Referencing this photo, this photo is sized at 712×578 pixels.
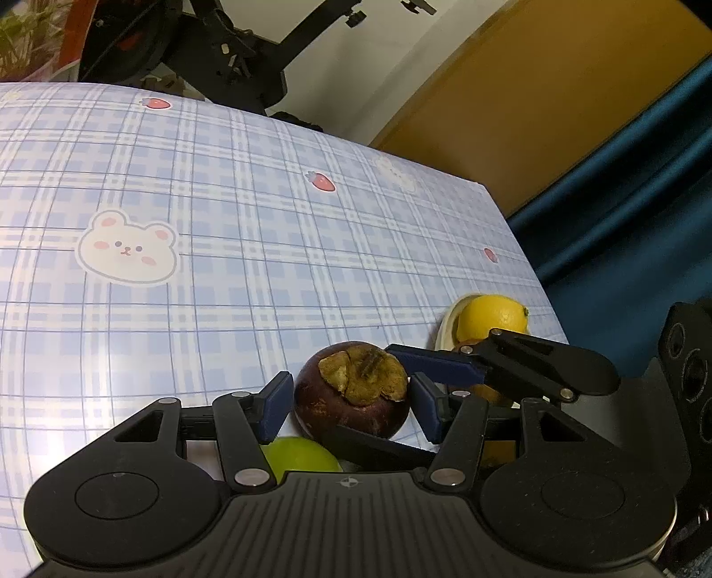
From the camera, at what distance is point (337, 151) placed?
0.329 meters

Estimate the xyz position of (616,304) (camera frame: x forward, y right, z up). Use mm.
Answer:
(453, 473, -13)

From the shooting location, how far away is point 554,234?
0.595 meters

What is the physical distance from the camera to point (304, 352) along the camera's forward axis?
19.0cm

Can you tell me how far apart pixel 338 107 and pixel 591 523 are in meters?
1.236

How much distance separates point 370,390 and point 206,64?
941mm

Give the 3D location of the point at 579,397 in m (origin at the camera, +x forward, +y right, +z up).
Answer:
(0.129, 0.111, -0.049)

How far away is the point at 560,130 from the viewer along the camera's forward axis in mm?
461

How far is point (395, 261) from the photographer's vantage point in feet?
0.933

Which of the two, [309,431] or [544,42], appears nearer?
[309,431]

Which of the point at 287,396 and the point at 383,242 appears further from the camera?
the point at 383,242

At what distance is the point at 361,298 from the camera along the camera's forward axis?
0.781 feet

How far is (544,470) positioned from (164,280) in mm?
182

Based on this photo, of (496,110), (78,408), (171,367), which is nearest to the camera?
(78,408)

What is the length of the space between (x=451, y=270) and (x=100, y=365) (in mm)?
311

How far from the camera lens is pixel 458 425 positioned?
3.18 inches

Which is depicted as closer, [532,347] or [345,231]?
[532,347]

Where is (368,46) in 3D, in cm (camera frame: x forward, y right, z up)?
(85.4, 5.6, 81.5)

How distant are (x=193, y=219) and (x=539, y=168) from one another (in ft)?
2.007

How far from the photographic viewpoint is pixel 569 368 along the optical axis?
0.483 ft

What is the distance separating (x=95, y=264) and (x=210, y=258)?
70mm

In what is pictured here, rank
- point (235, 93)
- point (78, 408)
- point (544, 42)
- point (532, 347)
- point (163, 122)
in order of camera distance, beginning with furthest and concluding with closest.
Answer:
point (235, 93)
point (544, 42)
point (163, 122)
point (532, 347)
point (78, 408)

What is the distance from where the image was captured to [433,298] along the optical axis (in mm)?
289
